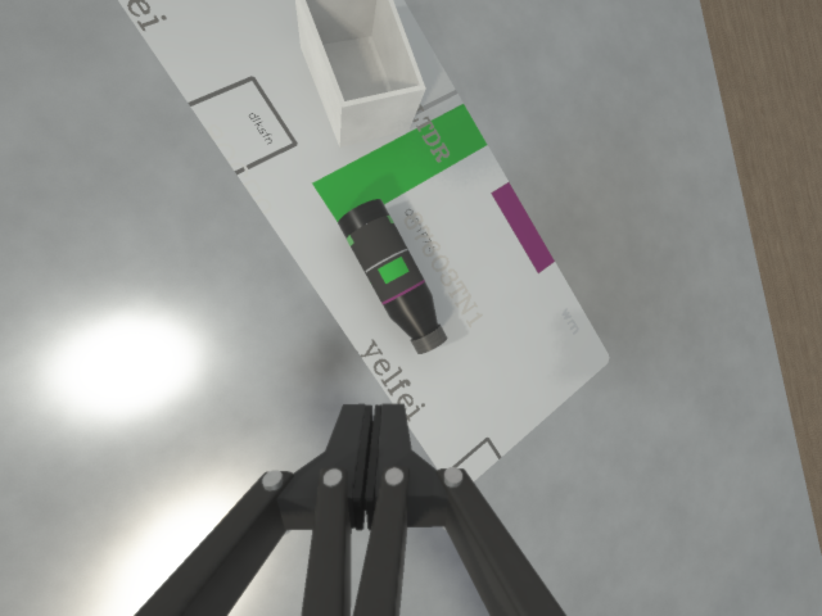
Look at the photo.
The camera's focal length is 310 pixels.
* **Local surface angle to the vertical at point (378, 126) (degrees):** 0
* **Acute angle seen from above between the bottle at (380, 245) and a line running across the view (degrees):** 61
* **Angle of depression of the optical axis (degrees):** 76
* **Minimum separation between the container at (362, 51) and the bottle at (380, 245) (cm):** 6
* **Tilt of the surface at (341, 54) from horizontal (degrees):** 0
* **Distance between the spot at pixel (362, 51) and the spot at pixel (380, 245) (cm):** 19
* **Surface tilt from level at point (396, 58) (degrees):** 90
